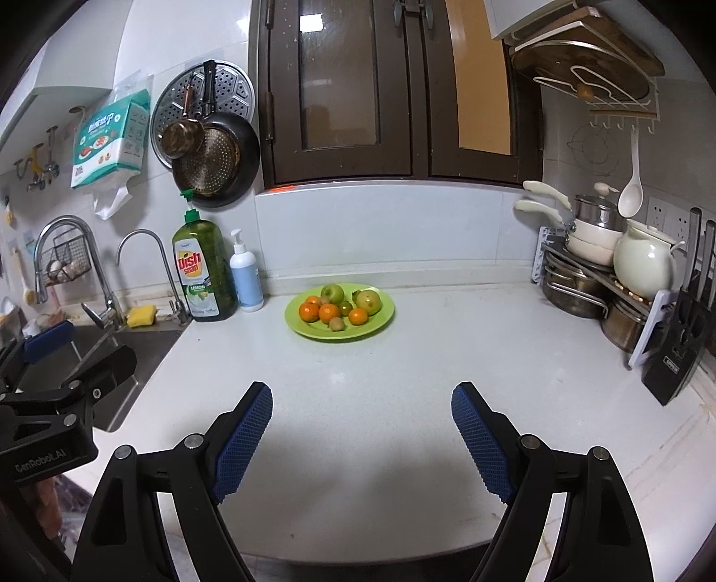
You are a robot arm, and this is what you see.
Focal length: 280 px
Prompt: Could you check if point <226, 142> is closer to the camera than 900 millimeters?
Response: yes

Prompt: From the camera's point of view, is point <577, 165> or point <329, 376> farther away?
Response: It's point <577, 165>.

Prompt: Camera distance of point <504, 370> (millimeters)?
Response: It's roughly 396 millimeters from the lens.

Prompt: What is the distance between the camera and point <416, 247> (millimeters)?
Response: 641 millimeters from the camera.

